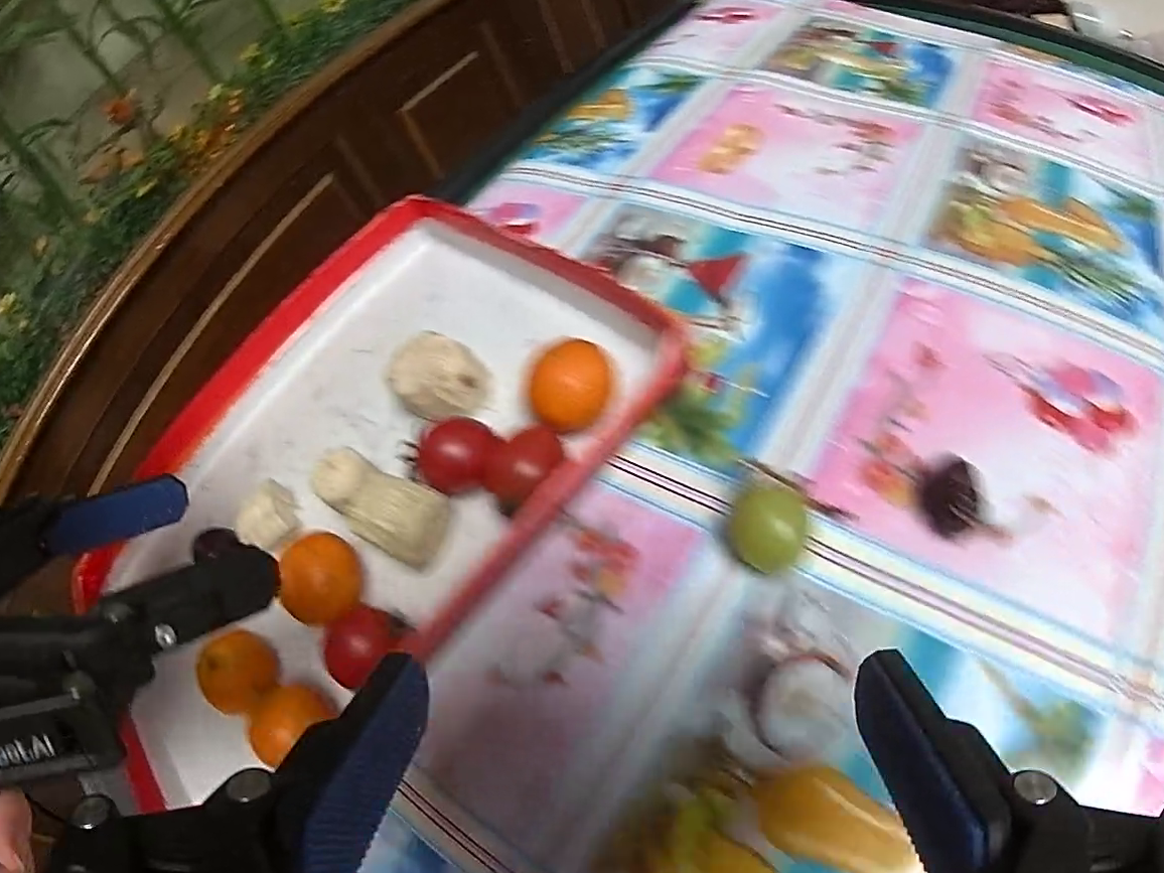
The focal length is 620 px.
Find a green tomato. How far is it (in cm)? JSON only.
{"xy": [765, 535], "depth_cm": 18.2}
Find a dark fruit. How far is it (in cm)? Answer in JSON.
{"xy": [452, 453], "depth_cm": 21.4}
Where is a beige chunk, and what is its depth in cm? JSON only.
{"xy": [435, 376], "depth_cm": 22.9}
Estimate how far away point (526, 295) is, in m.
0.276
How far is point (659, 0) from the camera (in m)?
1.132
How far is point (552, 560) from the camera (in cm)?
21.8
